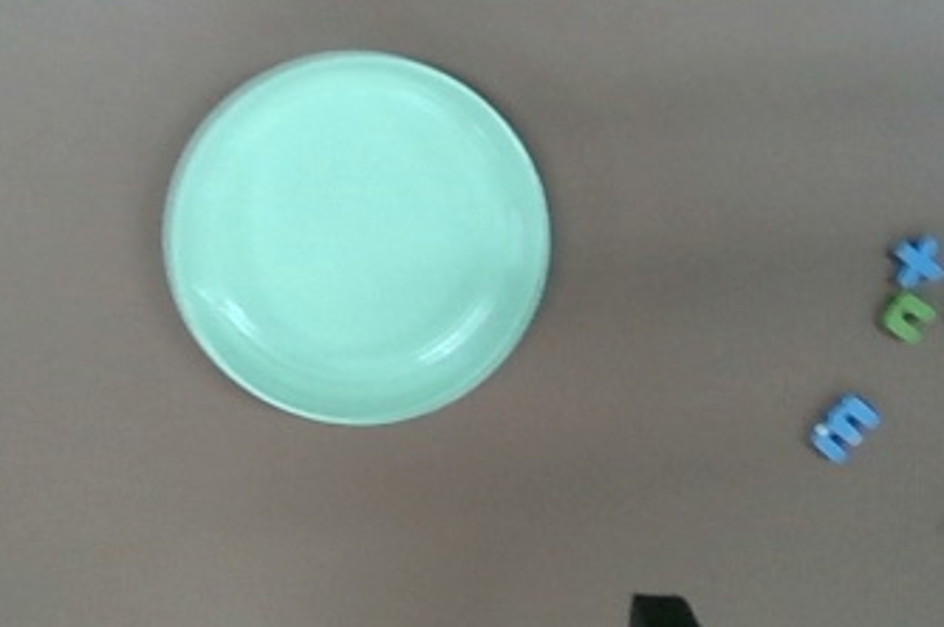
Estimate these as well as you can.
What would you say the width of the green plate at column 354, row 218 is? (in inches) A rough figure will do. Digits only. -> 8
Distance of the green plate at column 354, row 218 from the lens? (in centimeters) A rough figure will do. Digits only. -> 60
